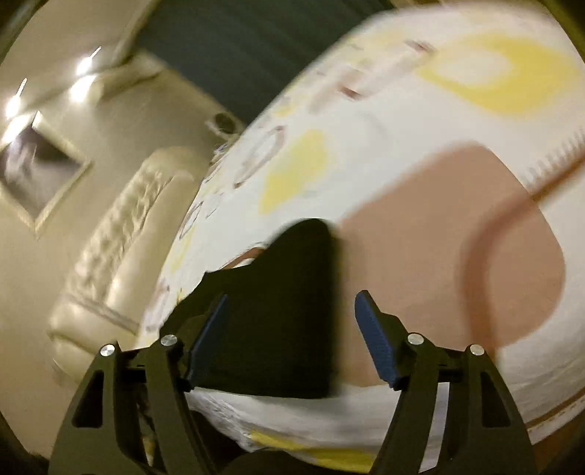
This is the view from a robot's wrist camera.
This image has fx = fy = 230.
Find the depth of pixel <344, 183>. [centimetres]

around 29.1 centimetres

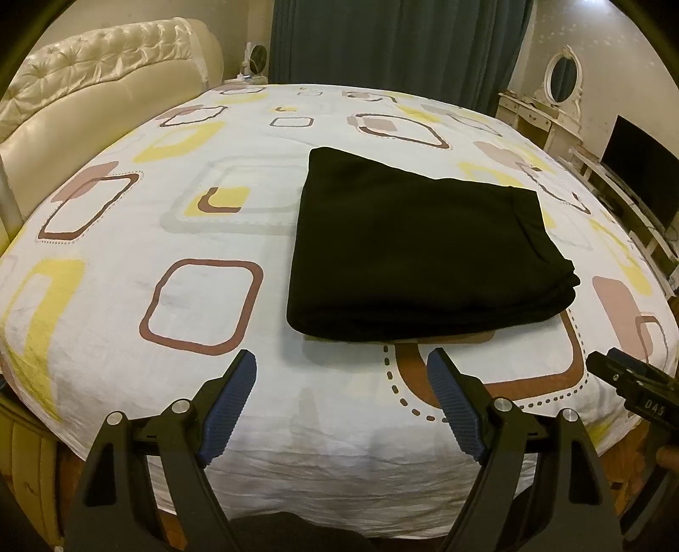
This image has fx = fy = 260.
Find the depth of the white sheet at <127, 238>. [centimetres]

around 25.7 centimetres

